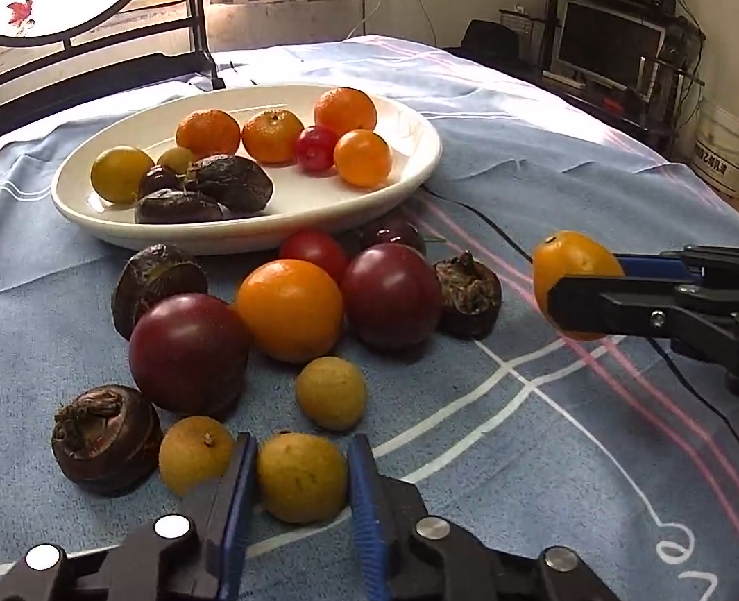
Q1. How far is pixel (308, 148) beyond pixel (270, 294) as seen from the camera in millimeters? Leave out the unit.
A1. 111

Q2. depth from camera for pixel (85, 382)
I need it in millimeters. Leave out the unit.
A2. 139

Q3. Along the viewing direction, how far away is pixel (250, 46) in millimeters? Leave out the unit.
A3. 1079

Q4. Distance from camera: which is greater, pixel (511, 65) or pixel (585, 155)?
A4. pixel (511, 65)

